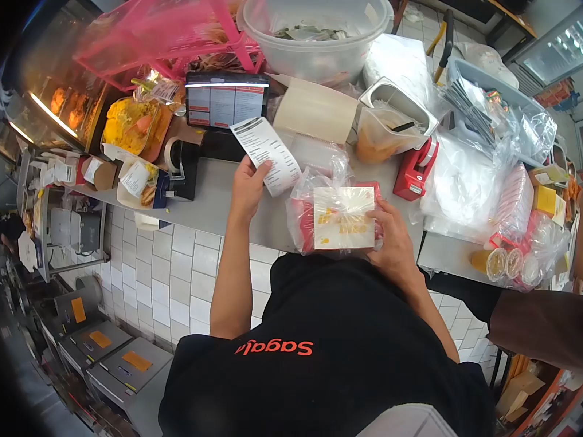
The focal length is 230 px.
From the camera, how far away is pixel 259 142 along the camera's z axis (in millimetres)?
448

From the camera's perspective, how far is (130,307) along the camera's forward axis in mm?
1629

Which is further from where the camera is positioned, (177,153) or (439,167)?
(177,153)

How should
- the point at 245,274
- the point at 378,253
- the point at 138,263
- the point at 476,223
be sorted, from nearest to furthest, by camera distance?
the point at 378,253, the point at 245,274, the point at 476,223, the point at 138,263

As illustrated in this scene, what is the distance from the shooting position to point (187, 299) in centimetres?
152.5

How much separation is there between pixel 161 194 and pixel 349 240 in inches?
20.62

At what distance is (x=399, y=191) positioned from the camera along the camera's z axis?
50.4 centimetres

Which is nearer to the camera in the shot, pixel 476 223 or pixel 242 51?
pixel 242 51

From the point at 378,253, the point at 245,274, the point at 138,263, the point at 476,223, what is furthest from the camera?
the point at 138,263

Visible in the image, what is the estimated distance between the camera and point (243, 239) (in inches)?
16.46

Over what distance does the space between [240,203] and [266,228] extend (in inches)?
10.75

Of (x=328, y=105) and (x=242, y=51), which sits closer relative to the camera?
(x=242, y=51)

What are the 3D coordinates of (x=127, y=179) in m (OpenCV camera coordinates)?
(-0.456, -0.102, 0.489)

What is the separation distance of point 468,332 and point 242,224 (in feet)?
6.527

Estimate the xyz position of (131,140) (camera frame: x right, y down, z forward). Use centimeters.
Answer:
(-52.0, -24.2, 54.9)

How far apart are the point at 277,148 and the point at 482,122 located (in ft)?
1.791

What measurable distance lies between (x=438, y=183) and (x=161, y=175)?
2.366ft

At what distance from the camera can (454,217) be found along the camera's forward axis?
1.519 feet

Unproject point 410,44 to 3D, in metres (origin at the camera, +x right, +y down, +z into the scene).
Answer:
(0.362, -0.558, 0.474)

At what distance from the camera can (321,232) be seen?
0.385 meters

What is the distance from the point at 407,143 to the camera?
375 millimetres

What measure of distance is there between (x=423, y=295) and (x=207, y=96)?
673 mm

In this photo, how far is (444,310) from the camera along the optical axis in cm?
128.1
